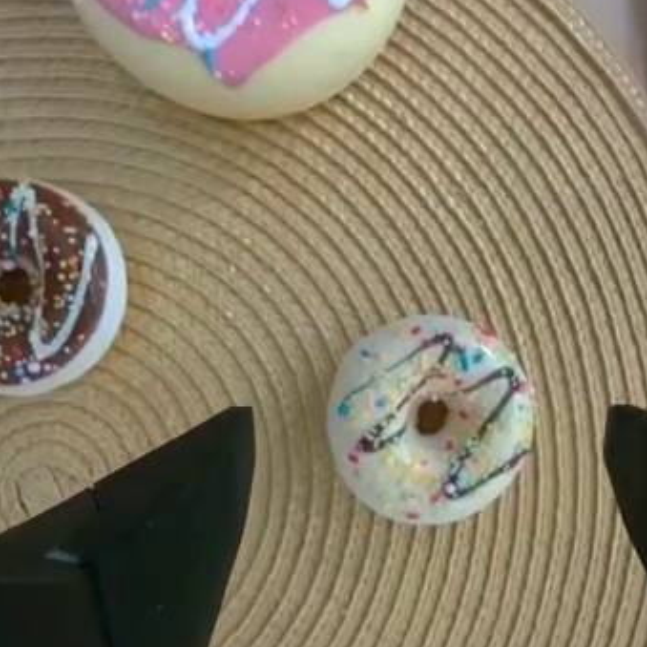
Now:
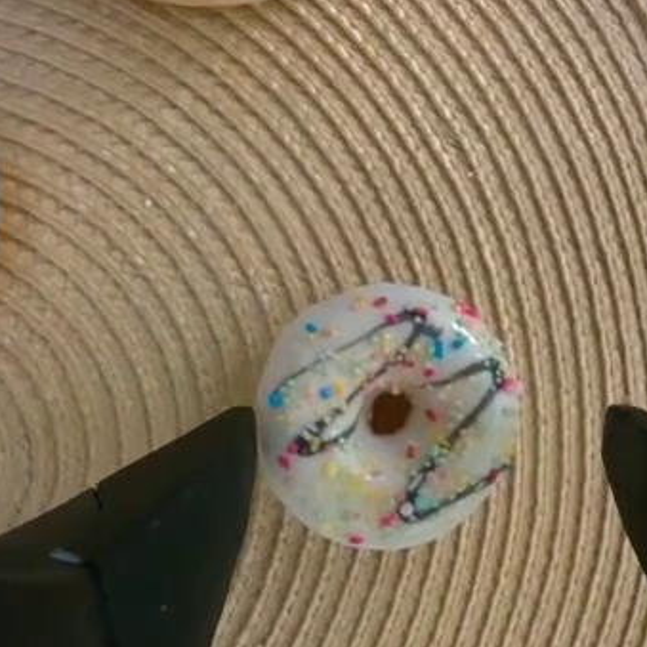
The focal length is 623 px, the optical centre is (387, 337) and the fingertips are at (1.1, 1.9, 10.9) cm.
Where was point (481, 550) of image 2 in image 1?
[516, 524]
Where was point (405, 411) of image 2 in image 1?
[443, 413]
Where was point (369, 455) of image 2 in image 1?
[417, 449]
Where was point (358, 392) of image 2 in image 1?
[405, 401]
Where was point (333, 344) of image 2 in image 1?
[383, 365]
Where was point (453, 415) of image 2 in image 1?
[480, 413]
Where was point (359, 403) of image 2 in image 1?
[407, 409]
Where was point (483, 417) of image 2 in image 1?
[504, 413]
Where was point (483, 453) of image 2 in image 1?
[507, 441]
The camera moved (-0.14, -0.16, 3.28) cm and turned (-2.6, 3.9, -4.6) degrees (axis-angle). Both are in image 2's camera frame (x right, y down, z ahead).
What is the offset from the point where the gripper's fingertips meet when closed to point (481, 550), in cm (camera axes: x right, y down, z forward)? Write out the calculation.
Same point in image 1: (516, 524)
Lens distortion: small
Without the rotation = (516, 524) rotated by (2.6, -3.9, 4.6) degrees = (457, 500)
Parallax in y = 500 - 550 = -50 px
Pixels from centre = 500 - 337 = 163 px
Depth = (focal length · move down - pixels from centre · move ahead) / parallax = (623 · (-0.16) - 163 · 3.28) / (-50) = (-99.68 - 534.64) / (-50) = -634.32 / (-50) = 12.7 cm
Right of the camera = (x - centre x) · depth / focal length = (481 - 387) · 12.7 / 623 = 1.9 cm
Down from the camera = (y - centre y) · depth / focal length = (550 - 337) · 12.7 / 623 = 4.3 cm
From the fingertips = (right, down, depth) - fingertips = (1.9, 4.3, 12.7) - (1.1, 1.9, 10.9) = (0.8, 2.4, 1.8) cm
Between the fingers? no
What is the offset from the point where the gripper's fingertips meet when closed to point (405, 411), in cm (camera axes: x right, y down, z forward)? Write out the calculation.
Same point in image 1: (443, 413)
Lens distortion: small
Without the rotation = (443, 413) rotated by (2.6, -3.9, 4.6) degrees = (395, 387)
Parallax in y = 387 - 411 = -24 px
Pixels from centre = 387 - 337 = 50 px
Depth = (focal length · move down - pixels from centre · move ahead) / parallax = (623 · (-0.16) - 50 · 3.28) / (-24) = (-99.68 - 164) / (-24) = -263.68 / (-24) = 11.0 cm
Right of the camera = (x - centre x) · depth / focal length = (405 - 387) · 11.0 / 623 = 0.3 cm
Down from the camera = (y - centre y) · depth / focal length = (411 - 337) · 11.0 / 623 = 1.3 cm
From the fingertips = (right, down, depth) - fingertips = (0.3, 1.3, 11.0) - (1.1, 1.9, 10.9) = (-0.8, -0.6, 0.1) cm
Between the fingers? yes
